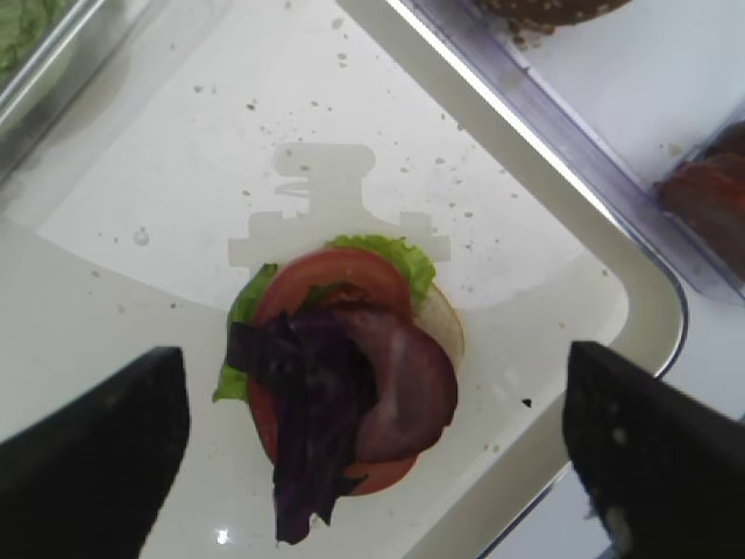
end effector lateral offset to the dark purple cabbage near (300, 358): 2 centimeters to the left.
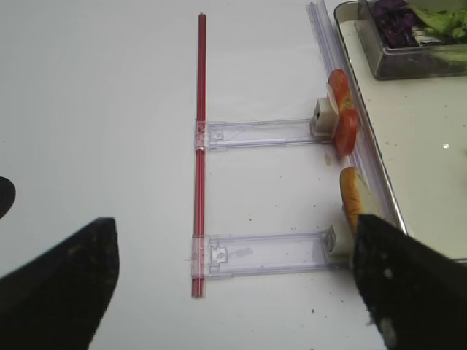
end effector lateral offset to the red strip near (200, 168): 4 centimeters to the left.
